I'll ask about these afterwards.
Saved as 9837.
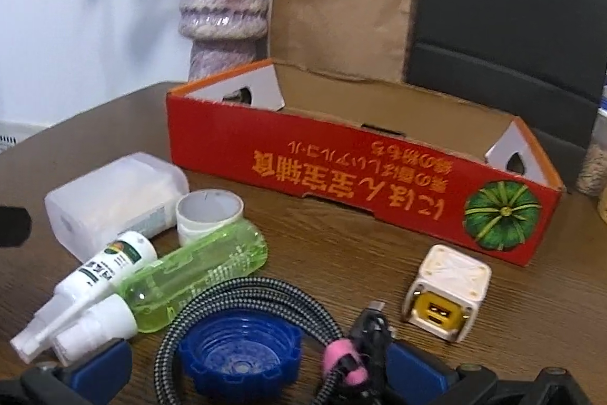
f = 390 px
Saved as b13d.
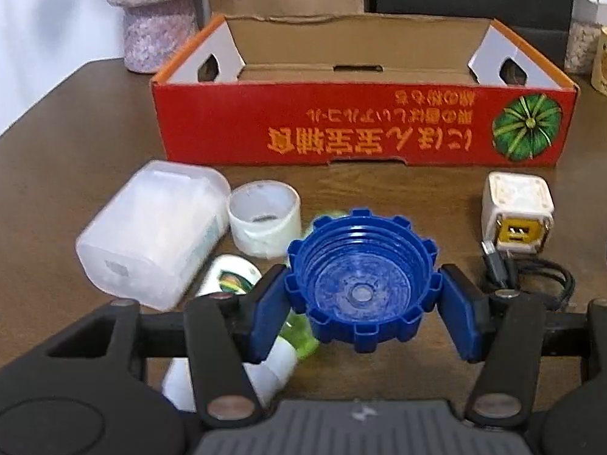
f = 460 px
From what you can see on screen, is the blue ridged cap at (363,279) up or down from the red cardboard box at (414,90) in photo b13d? down
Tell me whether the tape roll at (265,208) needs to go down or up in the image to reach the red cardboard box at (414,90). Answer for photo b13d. up
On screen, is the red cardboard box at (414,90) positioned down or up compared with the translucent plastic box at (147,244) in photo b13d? up
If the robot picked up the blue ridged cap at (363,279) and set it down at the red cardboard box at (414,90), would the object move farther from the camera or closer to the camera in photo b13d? farther
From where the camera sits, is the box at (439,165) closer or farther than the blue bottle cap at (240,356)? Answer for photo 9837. farther
